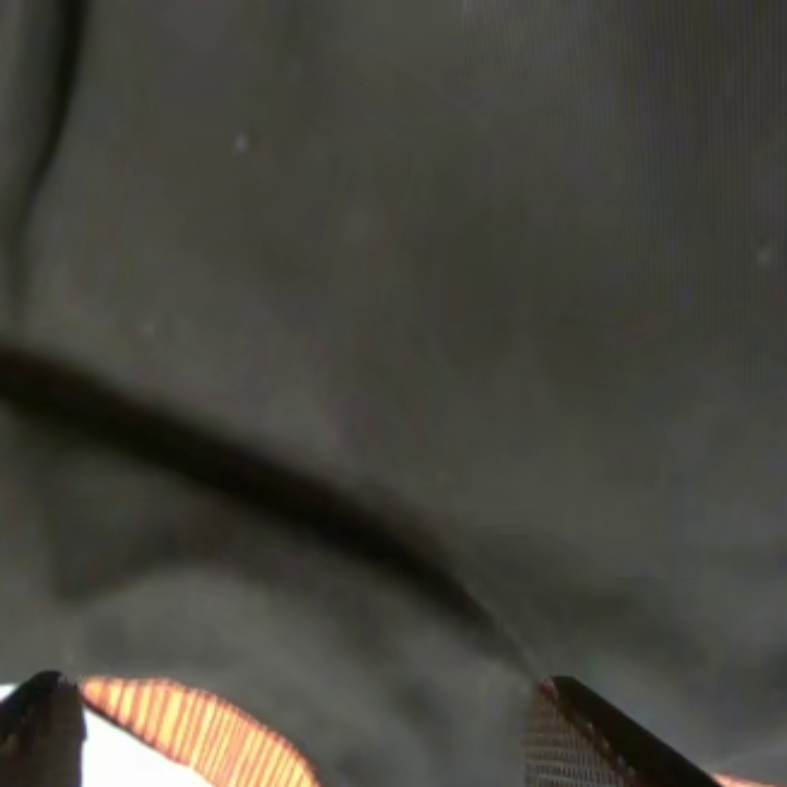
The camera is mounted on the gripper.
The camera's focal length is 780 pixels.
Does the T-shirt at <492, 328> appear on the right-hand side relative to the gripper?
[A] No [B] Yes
B

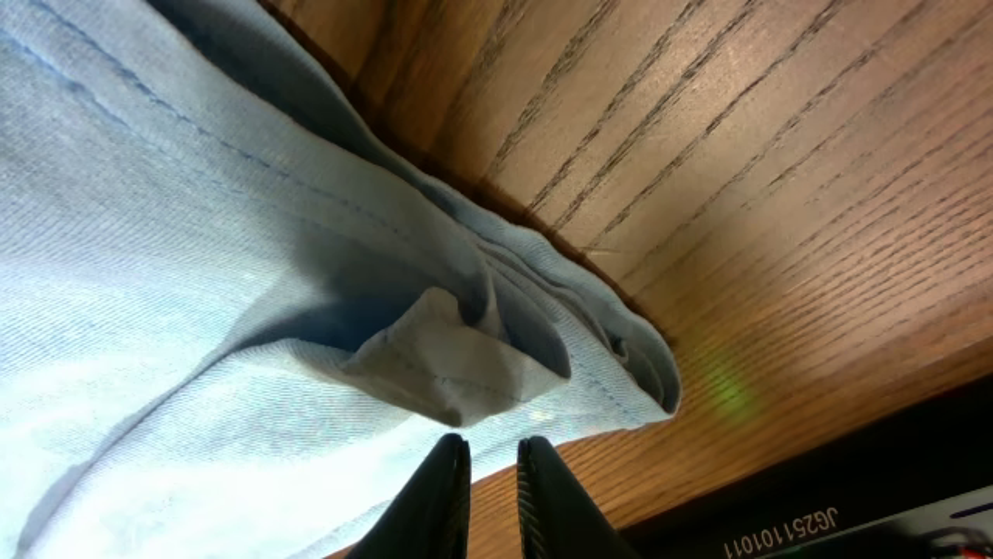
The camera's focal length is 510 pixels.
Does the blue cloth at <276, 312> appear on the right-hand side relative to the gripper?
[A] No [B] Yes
A

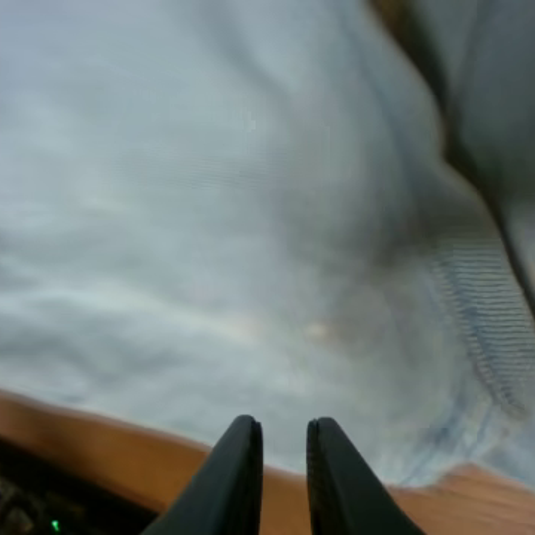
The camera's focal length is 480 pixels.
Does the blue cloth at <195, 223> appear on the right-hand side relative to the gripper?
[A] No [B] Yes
A

